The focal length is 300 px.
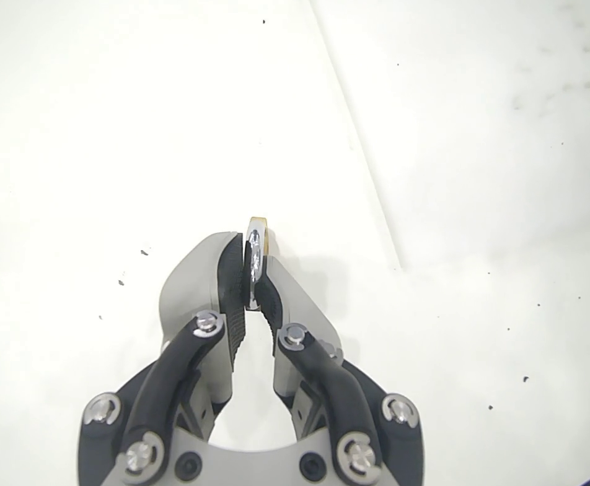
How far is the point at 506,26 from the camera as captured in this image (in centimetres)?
19.4

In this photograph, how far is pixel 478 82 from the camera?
191 millimetres

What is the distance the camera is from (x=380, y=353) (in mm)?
177

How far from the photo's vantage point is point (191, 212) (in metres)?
0.18

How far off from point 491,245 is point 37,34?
0.33 metres

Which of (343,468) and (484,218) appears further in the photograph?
(484,218)

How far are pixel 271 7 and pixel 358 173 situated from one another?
0.12 metres

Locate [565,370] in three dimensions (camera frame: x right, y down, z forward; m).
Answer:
(0.165, 0.077, 0.183)

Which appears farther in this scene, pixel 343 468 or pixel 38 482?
pixel 38 482

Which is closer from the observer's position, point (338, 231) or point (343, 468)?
point (343, 468)

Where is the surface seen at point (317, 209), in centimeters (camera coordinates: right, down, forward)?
(1.3, -2.0, 18.1)

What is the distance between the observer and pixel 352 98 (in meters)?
0.19

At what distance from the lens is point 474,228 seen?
7.28 inches

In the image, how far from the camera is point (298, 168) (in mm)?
182

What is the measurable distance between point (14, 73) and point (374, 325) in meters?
0.29

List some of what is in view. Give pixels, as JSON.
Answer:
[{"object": "lock", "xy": [257, 237]}]

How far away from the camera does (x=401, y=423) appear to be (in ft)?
0.24
